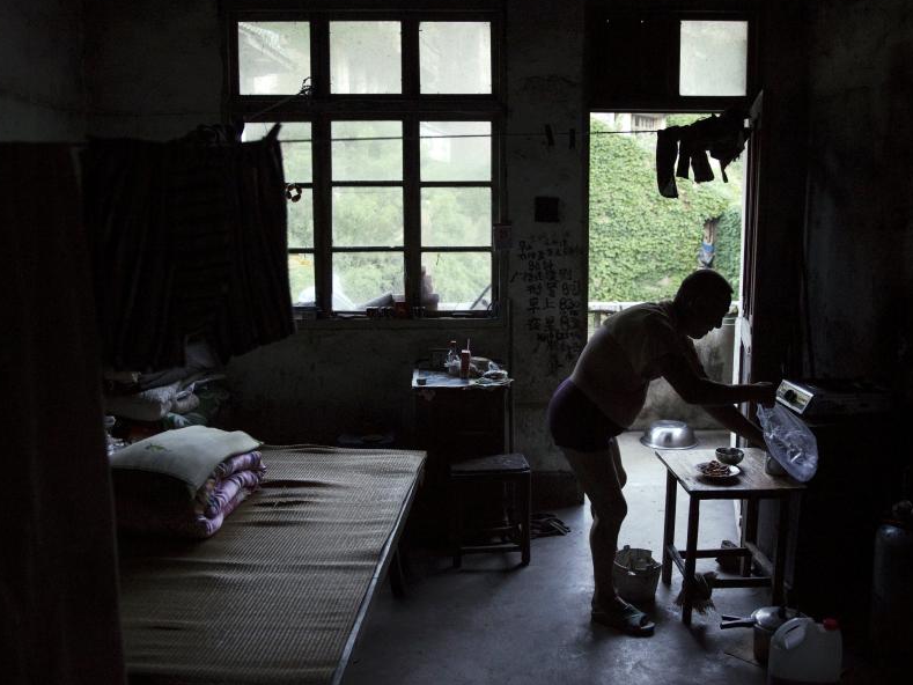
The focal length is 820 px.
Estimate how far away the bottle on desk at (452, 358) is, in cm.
545.3
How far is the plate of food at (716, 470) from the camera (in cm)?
399.8
